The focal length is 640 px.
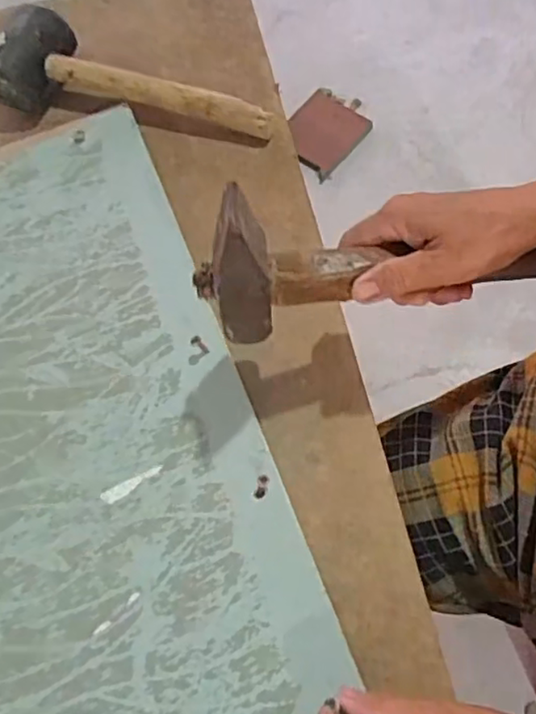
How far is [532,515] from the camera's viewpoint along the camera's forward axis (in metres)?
0.402

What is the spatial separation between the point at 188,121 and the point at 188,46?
0.092 metres

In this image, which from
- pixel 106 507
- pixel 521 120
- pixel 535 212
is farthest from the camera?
pixel 521 120

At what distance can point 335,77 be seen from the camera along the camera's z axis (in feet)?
4.026

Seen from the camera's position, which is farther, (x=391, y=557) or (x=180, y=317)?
(x=180, y=317)

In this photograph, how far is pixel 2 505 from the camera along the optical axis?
0.463 m

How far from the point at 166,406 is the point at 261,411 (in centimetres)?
6.5

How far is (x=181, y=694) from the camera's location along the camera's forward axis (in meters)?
0.401

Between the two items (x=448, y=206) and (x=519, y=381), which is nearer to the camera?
(x=448, y=206)

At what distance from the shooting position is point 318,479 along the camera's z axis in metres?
0.437

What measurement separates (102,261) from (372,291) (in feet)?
0.788

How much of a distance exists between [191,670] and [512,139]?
1060 millimetres

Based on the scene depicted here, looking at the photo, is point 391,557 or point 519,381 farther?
point 519,381

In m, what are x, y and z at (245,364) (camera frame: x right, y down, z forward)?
(-0.012, 0.003, 0.481)

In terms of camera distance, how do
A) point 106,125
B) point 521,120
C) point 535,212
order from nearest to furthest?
point 535,212 → point 106,125 → point 521,120

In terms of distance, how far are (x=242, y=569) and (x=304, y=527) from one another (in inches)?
1.78

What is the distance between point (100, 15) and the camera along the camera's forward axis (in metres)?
0.639

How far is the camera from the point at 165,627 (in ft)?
1.366

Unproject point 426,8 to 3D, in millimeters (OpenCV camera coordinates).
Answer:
(335, -736, 1245)

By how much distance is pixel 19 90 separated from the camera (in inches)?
22.53

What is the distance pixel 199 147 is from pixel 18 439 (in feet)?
0.890

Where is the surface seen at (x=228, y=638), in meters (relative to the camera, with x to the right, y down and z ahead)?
(-0.018, 0.166, 0.407)

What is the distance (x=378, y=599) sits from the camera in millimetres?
408
